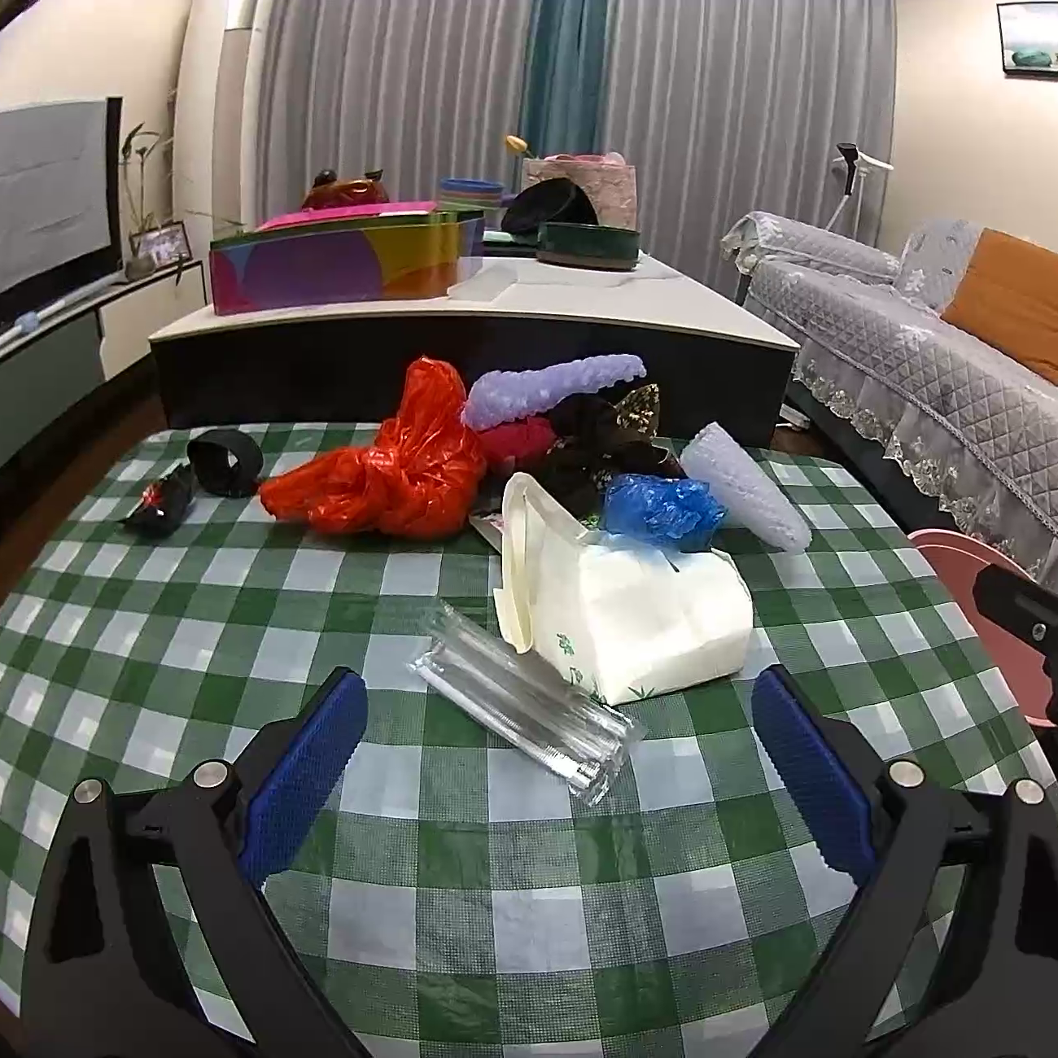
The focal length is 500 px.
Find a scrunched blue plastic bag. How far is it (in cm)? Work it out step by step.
Location: (659, 512)
Edge pixels: (657, 544), (671, 479)
Apparent size = sqrt((671 - 657)^2 + (544 - 479)^2) = 66 px
Actual size ≈ 3.3 cm
Depth = focal length * actual size / apparent size = 500 * 3.3 / 66 = 25.0 cm
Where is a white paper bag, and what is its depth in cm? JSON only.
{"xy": [632, 618], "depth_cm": 22.9}
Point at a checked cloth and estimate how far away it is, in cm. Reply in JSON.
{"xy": [461, 909], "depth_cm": 13.1}
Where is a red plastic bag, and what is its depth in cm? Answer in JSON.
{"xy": [415, 483], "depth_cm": 26.5}
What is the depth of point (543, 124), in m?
1.496
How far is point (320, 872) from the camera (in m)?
0.132
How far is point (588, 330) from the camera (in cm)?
35.5
